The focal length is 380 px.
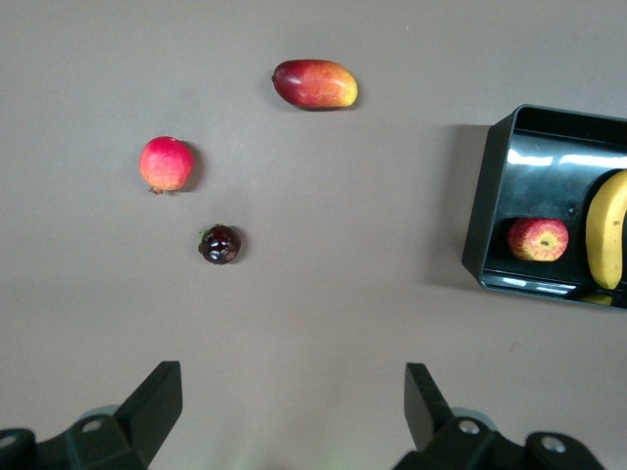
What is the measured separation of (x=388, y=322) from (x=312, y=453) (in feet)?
0.909

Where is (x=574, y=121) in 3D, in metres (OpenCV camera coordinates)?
(0.338, -0.154, 0.493)

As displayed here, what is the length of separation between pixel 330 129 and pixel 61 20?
448 mm

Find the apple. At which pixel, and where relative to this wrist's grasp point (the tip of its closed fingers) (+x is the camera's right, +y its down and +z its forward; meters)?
[538,239], offset (0.320, -0.062, 0.363)

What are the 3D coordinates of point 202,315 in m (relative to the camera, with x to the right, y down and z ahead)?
(-0.193, 0.129, 0.640)

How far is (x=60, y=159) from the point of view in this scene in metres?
0.612

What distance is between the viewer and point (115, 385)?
0.668 meters

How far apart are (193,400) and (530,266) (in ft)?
2.001

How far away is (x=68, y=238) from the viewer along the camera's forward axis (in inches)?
24.88

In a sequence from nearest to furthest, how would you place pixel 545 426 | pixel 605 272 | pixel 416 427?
pixel 416 427 < pixel 605 272 < pixel 545 426

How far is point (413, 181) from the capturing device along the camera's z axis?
589 mm

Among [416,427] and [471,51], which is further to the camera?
[471,51]

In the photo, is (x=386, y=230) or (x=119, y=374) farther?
(x=119, y=374)

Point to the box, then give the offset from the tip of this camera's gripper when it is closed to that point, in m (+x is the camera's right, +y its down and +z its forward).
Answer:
(484, 215), offset (0.245, -0.095, 0.365)

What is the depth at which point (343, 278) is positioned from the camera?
0.617 m

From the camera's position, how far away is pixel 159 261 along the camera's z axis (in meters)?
0.630

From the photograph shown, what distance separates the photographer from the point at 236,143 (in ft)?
1.949

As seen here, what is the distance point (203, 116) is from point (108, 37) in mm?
188

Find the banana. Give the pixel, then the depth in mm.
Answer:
(609,230), 539 mm

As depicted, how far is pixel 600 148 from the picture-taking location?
1.862 feet
